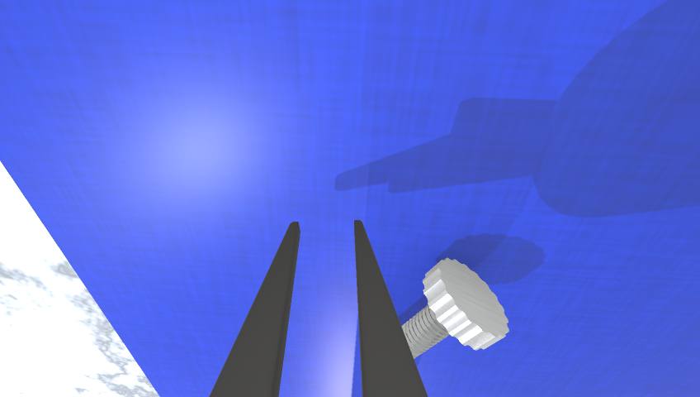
The camera sees the bolt at (456, 310) at a depth of 139 mm.
The camera sees pixel (131, 131) at a depth of 142 mm.
The camera sees pixel (113, 92) at a depth of 132 mm.
The camera sees pixel (683, 380) at a depth of 233 mm.
The camera sees pixel (265, 184) at a depth of 154 mm.
The camera sees pixel (347, 162) at a depth of 145 mm.
Measured point to point, the bolt at (456, 310) and pixel (347, 162) are 90 mm apart.
